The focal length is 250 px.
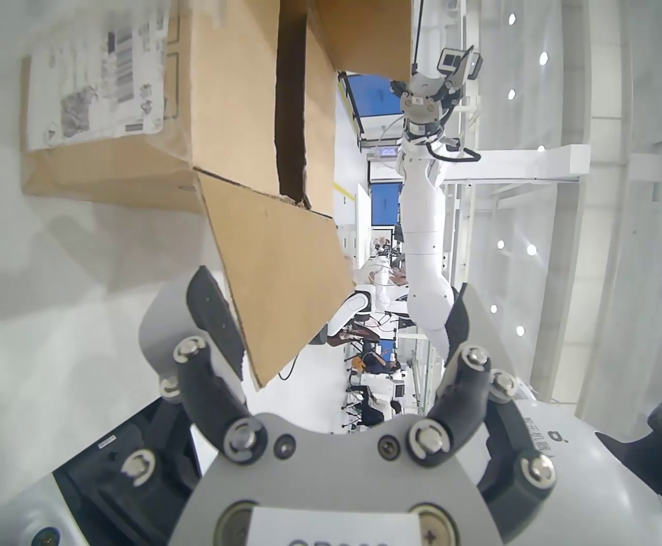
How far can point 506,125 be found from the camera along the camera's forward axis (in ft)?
15.450

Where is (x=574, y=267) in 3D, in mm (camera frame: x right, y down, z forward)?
(3813, -93, 3761)

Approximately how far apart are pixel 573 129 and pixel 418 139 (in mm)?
5163

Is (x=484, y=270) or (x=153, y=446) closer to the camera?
(x=153, y=446)

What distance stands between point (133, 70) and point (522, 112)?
6230 millimetres

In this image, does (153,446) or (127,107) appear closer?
(153,446)

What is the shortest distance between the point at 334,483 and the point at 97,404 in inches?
11.36

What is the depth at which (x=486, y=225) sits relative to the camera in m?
5.322

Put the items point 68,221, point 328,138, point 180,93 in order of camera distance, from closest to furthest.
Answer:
point 180,93 → point 68,221 → point 328,138

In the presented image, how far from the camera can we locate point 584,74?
10.332 feet

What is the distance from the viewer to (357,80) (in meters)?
3.745

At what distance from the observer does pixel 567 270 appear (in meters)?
4.079

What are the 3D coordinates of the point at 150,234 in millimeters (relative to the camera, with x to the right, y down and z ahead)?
(-208, -43, 268)

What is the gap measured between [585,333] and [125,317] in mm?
5684

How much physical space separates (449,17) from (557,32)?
1823 millimetres

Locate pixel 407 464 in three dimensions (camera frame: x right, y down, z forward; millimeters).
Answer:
(16, 44, 55)

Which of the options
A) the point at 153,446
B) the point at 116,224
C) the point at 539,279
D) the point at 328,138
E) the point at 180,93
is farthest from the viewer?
the point at 539,279

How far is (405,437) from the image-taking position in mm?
60

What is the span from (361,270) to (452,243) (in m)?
4.276

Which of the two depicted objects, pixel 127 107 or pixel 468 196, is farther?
pixel 468 196

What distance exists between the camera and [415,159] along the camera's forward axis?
0.470 m

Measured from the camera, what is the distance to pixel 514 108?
14.652 ft

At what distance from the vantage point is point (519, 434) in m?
0.069
